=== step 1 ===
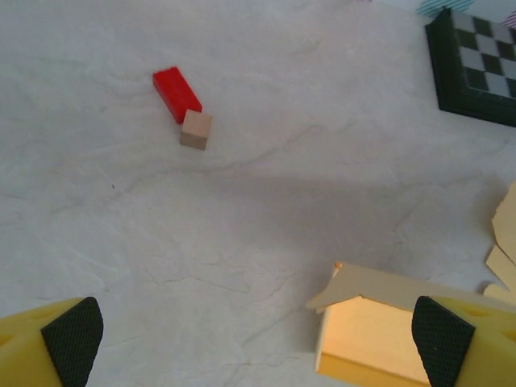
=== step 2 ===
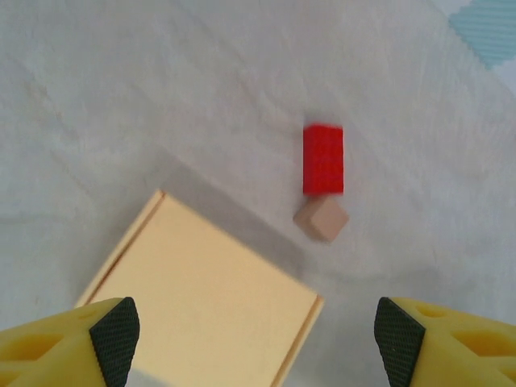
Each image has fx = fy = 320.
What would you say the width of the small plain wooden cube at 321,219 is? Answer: Around 41 mm.
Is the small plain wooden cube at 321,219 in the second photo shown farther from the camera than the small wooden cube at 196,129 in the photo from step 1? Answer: No.
